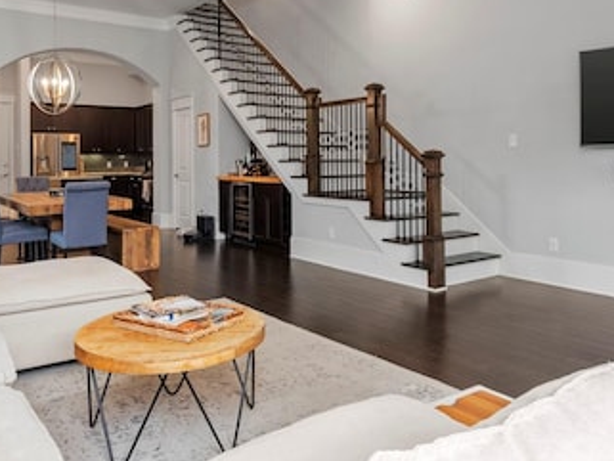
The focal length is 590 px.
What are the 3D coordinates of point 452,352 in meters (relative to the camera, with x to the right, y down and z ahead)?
(0.86, 0.72, 3.63)

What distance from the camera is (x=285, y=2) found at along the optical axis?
827 cm

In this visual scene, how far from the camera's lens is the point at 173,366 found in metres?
2.16

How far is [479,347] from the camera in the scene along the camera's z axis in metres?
3.73

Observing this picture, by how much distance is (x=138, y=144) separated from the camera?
42.4 feet

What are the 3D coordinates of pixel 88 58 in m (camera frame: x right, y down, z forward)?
(-4.54, -3.59, 11.82)

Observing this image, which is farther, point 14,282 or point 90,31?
point 90,31

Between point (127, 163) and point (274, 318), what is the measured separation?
954 cm

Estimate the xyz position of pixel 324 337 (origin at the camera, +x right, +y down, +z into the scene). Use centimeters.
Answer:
(11, 68, 392)

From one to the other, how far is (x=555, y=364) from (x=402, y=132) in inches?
152

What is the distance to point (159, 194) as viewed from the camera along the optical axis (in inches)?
384

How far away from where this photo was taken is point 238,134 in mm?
8697

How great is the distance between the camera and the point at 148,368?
7.03ft

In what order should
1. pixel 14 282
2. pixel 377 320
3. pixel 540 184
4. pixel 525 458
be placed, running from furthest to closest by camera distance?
pixel 540 184 > pixel 377 320 > pixel 14 282 > pixel 525 458

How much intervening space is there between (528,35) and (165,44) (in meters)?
5.85

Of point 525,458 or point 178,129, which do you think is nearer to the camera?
point 525,458

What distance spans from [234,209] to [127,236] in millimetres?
2340

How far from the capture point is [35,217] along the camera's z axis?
18.6 feet

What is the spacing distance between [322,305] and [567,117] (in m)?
2.71

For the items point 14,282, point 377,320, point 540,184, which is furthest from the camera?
point 540,184

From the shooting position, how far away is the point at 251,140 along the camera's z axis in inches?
316

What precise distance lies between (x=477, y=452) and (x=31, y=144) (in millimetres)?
11919

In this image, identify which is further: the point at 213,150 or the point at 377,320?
the point at 213,150
